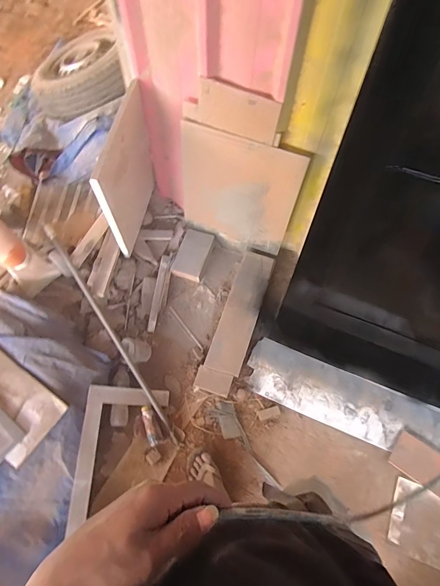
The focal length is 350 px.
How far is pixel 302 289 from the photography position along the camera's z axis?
1.49 m

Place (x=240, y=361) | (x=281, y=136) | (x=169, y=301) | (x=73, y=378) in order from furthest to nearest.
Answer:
(x=169, y=301)
(x=240, y=361)
(x=73, y=378)
(x=281, y=136)

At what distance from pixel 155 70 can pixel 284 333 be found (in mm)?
1086

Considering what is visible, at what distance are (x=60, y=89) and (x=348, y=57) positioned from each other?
1295mm

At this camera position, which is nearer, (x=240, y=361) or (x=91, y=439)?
(x=91, y=439)

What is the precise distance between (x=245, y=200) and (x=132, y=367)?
81.3 cm

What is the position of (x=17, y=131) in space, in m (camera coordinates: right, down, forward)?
(-1.064, -0.852, 1.849)

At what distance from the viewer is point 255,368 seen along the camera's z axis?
143.8cm

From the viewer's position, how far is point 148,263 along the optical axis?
5.231 feet

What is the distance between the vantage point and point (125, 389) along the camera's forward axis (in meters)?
1.36

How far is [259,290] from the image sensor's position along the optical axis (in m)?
1.52

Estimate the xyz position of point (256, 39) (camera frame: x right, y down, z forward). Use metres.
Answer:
(0.101, -0.693, 0.961)

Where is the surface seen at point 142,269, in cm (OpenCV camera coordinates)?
(-35.0, -10.7, 158.0)

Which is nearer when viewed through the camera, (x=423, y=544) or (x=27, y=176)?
(x=423, y=544)

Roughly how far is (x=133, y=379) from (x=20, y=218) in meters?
0.92

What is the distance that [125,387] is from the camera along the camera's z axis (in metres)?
1.36

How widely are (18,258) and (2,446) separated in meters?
0.67

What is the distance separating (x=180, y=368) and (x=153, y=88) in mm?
1049

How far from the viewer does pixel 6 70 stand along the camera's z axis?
2.07 metres

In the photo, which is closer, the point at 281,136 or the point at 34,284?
the point at 281,136

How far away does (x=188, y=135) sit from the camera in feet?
4.09

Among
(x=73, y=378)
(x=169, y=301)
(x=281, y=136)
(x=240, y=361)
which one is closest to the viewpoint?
(x=281, y=136)

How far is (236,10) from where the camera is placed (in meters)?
0.92
